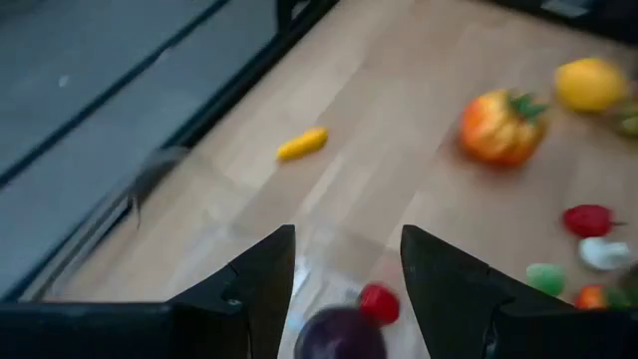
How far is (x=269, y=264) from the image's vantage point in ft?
0.24

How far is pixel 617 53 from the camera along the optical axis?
16.86 inches

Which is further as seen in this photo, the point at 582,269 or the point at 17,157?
the point at 17,157

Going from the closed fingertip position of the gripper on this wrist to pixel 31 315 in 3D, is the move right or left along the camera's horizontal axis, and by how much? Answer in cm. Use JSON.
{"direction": "left", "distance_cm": 4.1}

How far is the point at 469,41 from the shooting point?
45.0cm

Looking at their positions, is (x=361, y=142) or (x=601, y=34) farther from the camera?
(x=601, y=34)

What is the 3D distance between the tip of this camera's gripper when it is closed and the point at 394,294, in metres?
0.17

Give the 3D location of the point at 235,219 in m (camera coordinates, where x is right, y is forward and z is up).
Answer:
(-0.087, 0.326, -0.037)

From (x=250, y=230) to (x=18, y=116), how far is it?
1643 mm

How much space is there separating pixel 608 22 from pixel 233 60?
1374 millimetres

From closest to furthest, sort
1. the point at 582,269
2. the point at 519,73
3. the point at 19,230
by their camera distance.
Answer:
the point at 582,269 → the point at 519,73 → the point at 19,230

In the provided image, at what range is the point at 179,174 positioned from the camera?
355mm

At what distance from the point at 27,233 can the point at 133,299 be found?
1.17 metres

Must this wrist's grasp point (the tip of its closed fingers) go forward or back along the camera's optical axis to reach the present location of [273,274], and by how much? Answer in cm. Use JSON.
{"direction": "back", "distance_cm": 3.4}

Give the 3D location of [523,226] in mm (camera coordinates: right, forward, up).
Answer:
(197, 313, -42)

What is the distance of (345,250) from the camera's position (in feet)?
1.00

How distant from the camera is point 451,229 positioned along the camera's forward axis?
1.028 feet

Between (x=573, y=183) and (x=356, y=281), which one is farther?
(x=573, y=183)

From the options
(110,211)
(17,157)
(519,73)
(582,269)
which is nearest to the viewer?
(582,269)

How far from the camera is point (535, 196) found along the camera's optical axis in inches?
12.91

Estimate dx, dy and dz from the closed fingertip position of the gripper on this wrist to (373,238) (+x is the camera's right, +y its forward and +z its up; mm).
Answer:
(39, 202, -34)

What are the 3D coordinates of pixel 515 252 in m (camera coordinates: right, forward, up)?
(0.182, 0.300, -0.065)

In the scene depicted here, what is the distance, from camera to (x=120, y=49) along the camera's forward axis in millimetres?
1565

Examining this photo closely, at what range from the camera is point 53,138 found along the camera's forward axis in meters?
1.30

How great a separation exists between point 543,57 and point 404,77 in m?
0.20

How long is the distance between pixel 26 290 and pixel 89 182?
1.09 meters

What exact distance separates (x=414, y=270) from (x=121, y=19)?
6.961 ft
